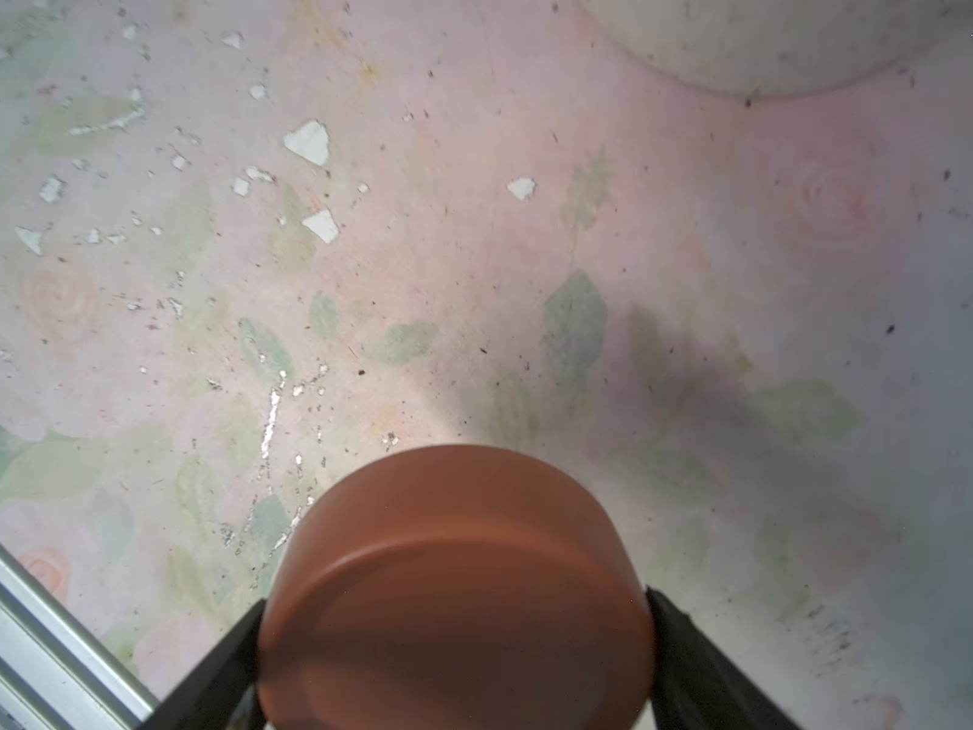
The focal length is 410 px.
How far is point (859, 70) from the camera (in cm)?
18.6
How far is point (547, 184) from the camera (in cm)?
19.6
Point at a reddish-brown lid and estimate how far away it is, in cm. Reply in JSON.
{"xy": [457, 609], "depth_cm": 7.0}
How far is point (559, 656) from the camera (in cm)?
7.4
